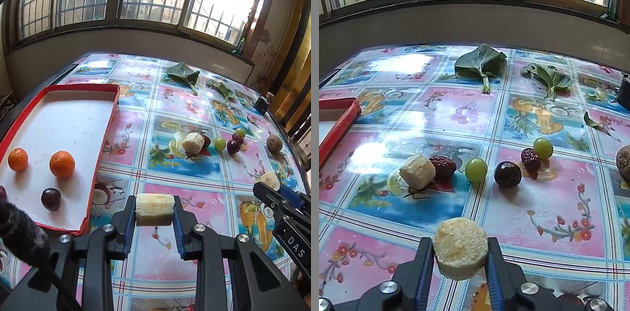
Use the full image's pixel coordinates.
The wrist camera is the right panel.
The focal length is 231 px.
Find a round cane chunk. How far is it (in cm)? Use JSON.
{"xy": [460, 252], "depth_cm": 10.7}
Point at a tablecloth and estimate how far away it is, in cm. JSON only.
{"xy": [554, 217], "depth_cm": 21.1}
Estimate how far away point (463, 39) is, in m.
1.104
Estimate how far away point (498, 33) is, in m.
1.038
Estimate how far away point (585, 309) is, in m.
0.065
